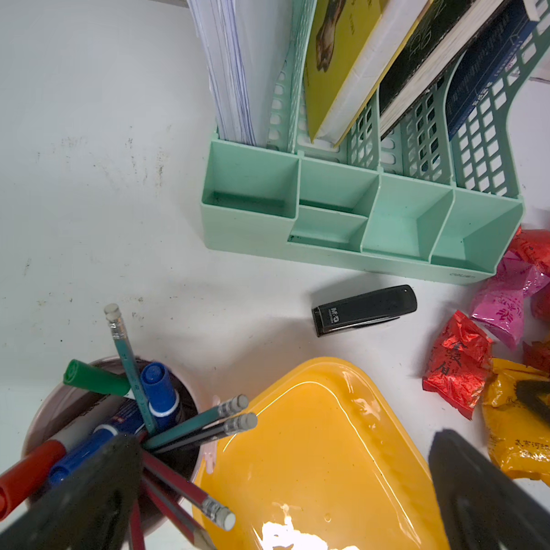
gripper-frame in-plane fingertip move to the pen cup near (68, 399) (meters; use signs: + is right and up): -0.14, -0.07
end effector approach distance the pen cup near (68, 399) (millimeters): 75
